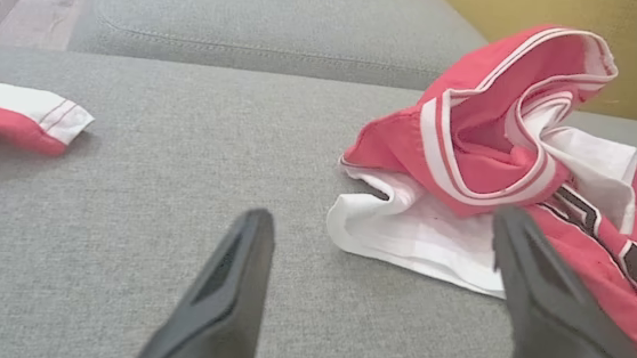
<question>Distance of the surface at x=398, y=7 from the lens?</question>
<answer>roughly 0.794 m</answer>
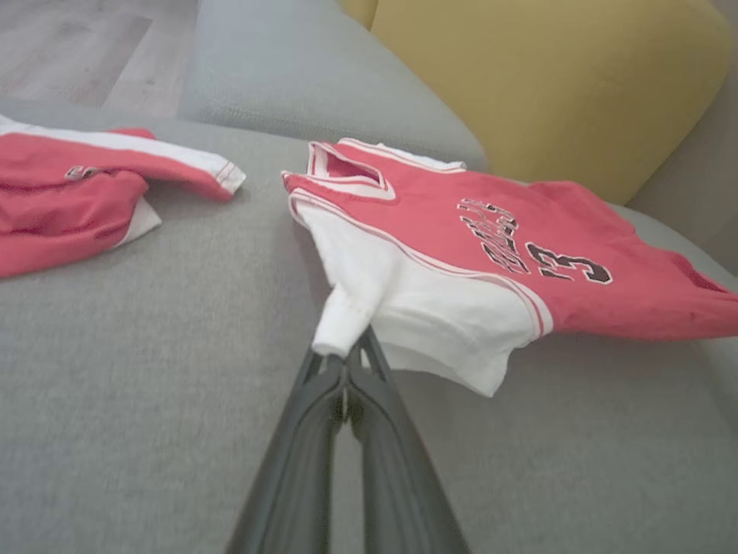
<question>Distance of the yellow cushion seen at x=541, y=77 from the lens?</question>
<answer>roughly 0.713 m</answer>
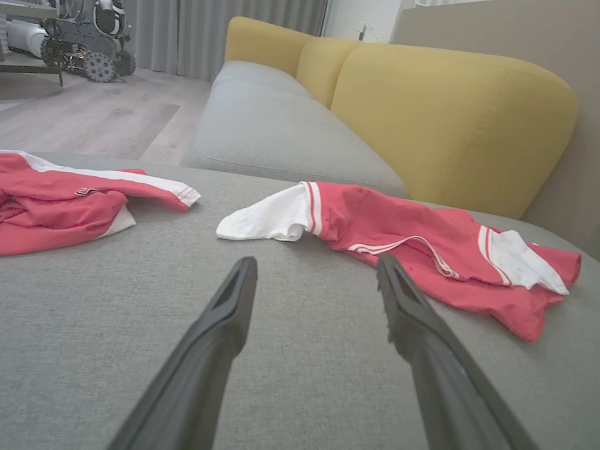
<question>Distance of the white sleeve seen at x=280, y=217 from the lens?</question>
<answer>roughly 0.348 m</answer>
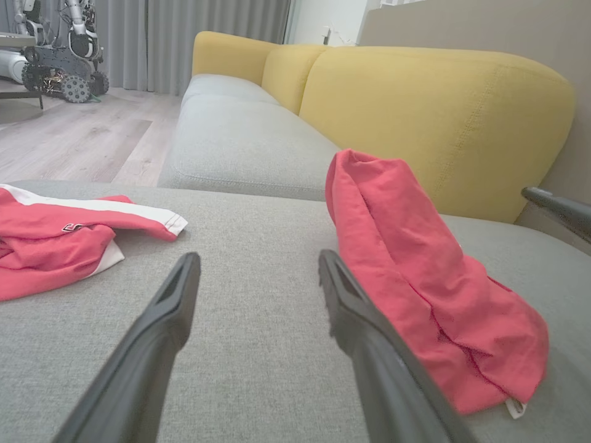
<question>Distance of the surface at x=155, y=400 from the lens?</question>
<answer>roughly 0.060 m</answer>
